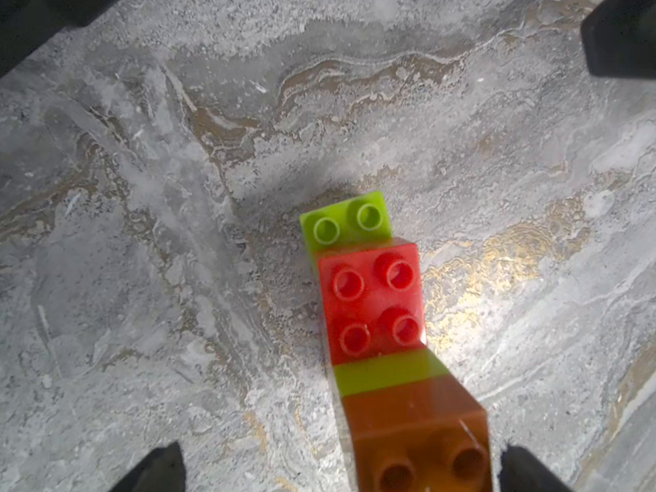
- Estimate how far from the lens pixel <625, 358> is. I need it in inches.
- 7.8 in
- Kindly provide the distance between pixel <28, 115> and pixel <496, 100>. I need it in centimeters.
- 20.3 cm
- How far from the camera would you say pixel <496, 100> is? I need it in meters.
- 0.183 m
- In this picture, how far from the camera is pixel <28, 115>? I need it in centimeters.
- 16.8 cm
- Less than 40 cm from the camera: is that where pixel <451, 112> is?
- Yes
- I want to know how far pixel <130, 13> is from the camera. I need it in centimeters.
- 16.9 cm
